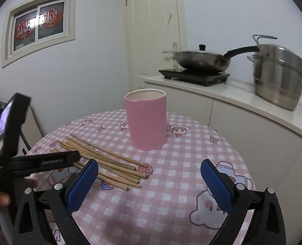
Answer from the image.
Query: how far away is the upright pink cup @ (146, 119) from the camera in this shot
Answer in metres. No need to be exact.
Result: 0.22 m
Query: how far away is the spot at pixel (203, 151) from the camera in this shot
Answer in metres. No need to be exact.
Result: 0.24 m
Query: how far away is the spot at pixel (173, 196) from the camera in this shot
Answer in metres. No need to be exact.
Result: 0.16 m
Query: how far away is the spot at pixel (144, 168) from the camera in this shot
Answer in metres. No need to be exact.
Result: 0.21 m
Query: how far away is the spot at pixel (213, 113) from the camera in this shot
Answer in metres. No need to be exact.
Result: 0.41 m
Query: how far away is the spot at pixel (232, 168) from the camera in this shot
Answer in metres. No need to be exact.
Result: 0.19 m
